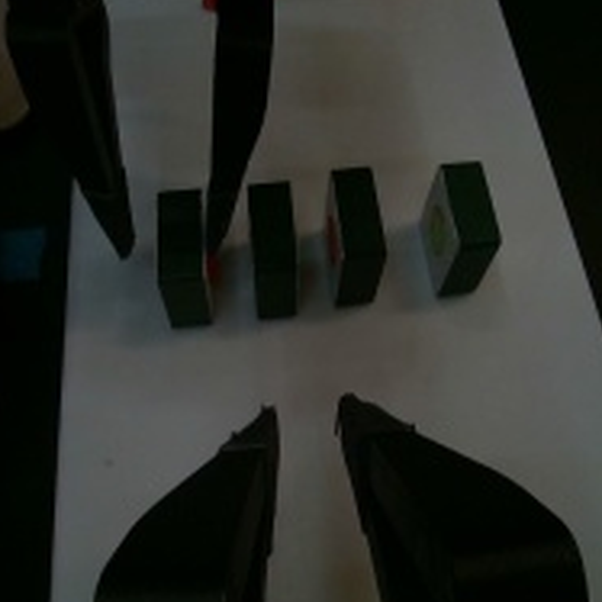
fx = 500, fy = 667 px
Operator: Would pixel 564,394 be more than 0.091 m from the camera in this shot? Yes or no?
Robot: Yes
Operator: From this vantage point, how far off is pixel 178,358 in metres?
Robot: 0.220
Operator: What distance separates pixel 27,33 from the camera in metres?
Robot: 0.154
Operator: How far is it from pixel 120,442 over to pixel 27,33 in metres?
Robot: 0.118
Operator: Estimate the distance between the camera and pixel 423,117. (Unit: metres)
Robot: 0.271
